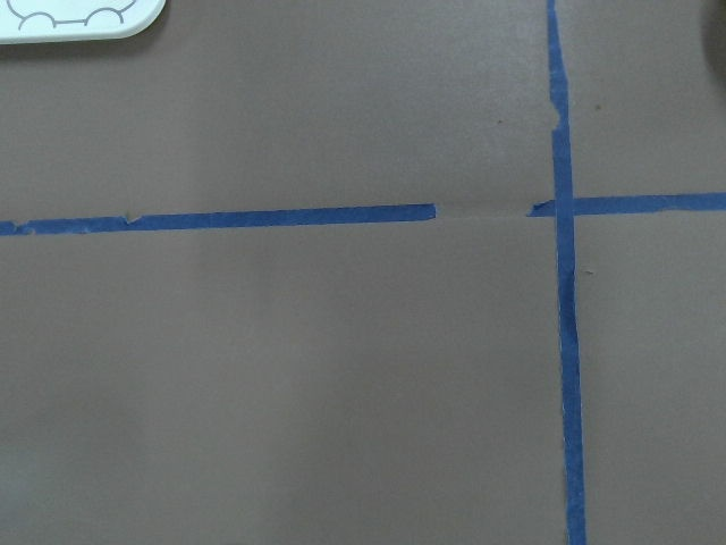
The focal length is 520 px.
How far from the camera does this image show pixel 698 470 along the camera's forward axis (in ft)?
0.91

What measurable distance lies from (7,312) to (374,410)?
24.7cm

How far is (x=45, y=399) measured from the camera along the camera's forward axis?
0.33m

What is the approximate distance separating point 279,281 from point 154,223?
0.09m

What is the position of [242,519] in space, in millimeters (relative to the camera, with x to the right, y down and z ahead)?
(-72, 146, 307)

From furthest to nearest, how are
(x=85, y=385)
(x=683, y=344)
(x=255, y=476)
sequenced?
(x=85, y=385) → (x=255, y=476) → (x=683, y=344)

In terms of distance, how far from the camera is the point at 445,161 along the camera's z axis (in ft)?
1.01

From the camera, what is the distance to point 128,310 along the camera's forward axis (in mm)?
329

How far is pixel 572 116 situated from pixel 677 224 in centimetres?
8.4

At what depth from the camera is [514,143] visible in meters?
0.30

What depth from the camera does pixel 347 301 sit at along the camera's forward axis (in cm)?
31.0

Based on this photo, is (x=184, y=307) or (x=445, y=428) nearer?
(x=445, y=428)

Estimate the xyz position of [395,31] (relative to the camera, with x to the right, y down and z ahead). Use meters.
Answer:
(0.019, -0.147, 0.321)

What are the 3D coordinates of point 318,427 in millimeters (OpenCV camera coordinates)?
(-27, 91, 306)

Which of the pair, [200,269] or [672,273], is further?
[200,269]

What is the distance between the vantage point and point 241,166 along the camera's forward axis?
12.87 inches

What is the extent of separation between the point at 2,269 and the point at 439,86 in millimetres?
304

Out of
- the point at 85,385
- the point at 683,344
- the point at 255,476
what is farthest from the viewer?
the point at 85,385

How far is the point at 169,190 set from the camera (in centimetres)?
33.2

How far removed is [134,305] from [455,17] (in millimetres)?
265

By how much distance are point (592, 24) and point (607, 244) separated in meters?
0.13

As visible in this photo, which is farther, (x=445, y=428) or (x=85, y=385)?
(x=85, y=385)

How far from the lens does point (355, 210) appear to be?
31.4cm
